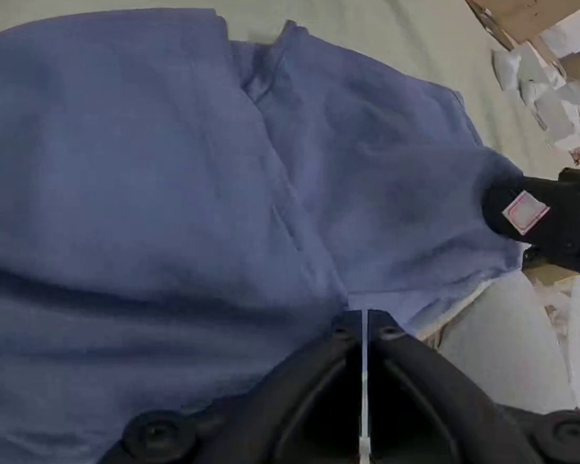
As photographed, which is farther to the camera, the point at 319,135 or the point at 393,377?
the point at 319,135

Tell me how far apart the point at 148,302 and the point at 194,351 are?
0.024m

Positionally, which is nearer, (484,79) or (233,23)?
(233,23)

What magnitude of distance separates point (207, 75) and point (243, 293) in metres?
0.099

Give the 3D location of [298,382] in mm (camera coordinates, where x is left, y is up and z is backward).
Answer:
(0, -39, -73)

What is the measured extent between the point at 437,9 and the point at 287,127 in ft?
1.316

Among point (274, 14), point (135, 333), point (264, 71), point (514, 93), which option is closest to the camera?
point (135, 333)

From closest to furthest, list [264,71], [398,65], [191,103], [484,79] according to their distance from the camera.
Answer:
[191,103]
[264,71]
[398,65]
[484,79]

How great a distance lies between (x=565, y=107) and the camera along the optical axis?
1.431 feet

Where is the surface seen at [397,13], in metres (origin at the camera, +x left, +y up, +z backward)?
(-0.108, 0.243, -0.254)

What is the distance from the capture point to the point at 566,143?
48.1 cm

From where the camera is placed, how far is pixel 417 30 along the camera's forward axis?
265 millimetres

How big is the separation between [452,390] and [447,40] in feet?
1.379

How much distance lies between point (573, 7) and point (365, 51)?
103.5cm

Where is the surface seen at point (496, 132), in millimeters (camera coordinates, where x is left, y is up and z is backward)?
(-258, 123, -298)

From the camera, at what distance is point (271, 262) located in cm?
12.4

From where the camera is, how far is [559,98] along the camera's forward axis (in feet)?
1.425

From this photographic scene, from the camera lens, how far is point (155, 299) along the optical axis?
10.5 cm

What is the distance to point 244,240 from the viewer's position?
121 millimetres

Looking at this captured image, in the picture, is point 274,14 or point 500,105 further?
point 500,105

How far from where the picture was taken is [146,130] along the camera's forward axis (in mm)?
110

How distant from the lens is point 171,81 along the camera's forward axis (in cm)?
11.8

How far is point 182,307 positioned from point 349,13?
0.258m
